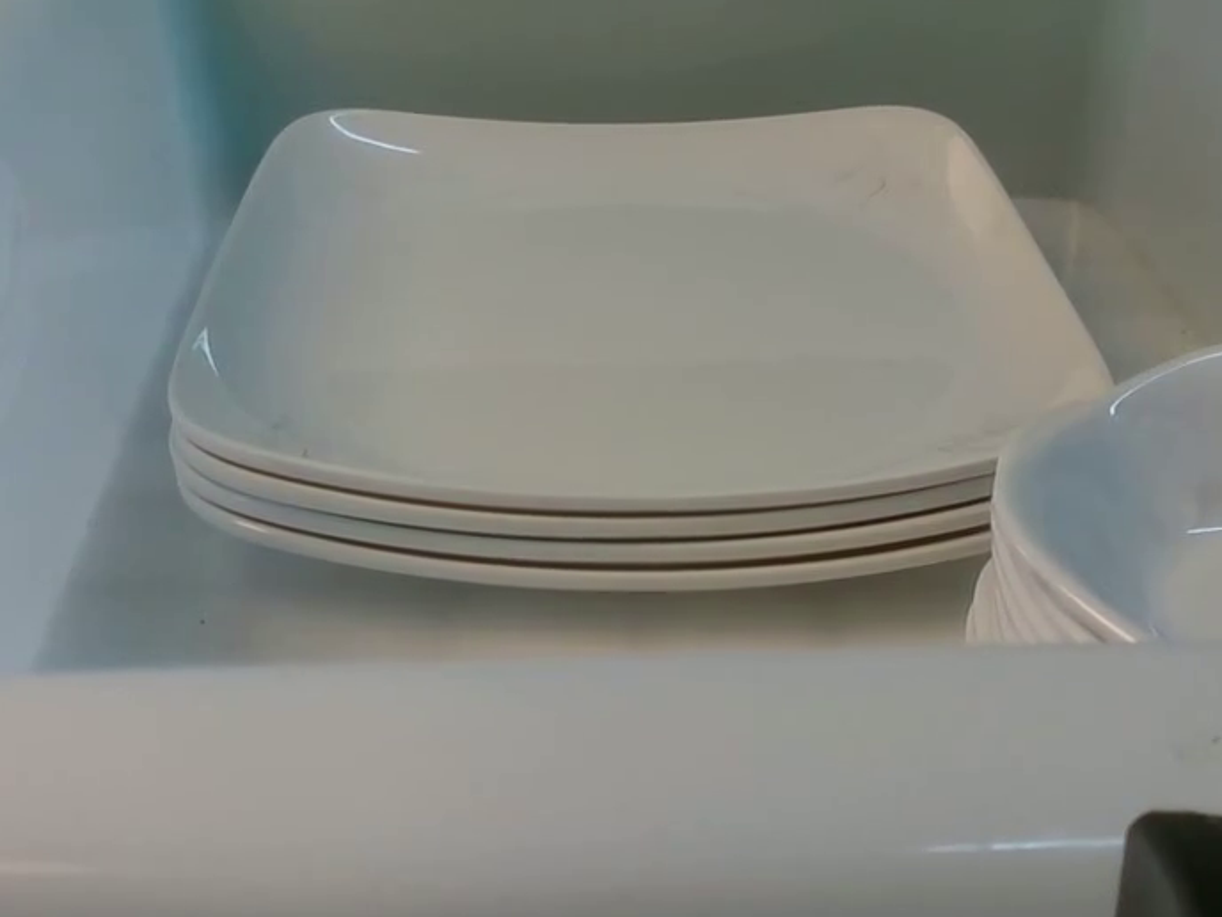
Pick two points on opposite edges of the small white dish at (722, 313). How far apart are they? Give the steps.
Actual size ≈ 23.3 cm
Edge pixels: (194, 313), (1071, 309)
Apparent size = sqrt((1071 - 194)^2 + (313 - 309)^2) = 877 px
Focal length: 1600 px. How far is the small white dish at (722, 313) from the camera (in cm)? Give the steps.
Distance from the camera = focal length * actual size / apparent size = 1600 * 23.3 / 877 = 42.5 cm
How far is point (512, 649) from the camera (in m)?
0.379
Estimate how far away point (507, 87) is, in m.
0.578
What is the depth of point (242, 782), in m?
0.133
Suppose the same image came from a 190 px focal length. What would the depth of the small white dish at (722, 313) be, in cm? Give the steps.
Distance from the camera = focal length * actual size / apparent size = 190 * 23.3 / 877 = 5.0 cm
